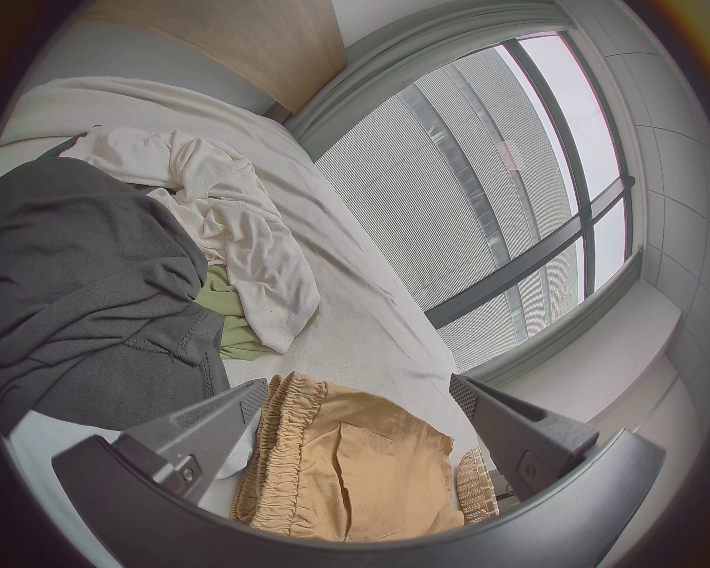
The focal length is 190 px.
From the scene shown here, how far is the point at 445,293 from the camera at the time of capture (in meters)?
1.371

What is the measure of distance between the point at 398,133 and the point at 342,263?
0.931m

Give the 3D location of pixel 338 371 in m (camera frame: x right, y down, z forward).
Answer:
(-0.023, 0.128, 0.263)

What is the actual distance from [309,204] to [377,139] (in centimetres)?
75.1

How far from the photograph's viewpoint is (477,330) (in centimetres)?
156.6

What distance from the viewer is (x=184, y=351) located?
0.101m

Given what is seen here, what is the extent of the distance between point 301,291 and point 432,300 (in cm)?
136.7

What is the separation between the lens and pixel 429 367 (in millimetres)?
655

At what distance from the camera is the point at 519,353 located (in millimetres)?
1284

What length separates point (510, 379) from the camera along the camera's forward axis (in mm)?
1415

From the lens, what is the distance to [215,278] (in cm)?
15.9

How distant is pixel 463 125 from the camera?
0.806 metres

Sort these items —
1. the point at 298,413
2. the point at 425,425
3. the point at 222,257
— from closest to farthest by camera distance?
the point at 298,413 < the point at 222,257 < the point at 425,425

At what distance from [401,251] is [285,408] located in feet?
3.870

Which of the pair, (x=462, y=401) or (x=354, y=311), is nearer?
(x=462, y=401)

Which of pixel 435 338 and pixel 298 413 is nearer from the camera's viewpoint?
pixel 298 413

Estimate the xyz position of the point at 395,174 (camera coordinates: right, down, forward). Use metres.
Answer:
(0.237, -0.633, 1.004)

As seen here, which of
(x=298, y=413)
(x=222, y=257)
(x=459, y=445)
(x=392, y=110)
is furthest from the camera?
(x=392, y=110)

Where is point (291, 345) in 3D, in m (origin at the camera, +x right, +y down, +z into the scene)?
(-0.077, 0.076, 0.225)

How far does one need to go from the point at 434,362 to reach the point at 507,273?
95.6cm

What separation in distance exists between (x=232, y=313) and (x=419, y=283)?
4.305ft

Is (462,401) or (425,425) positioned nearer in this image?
(462,401)

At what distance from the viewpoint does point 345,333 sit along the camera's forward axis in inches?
13.01
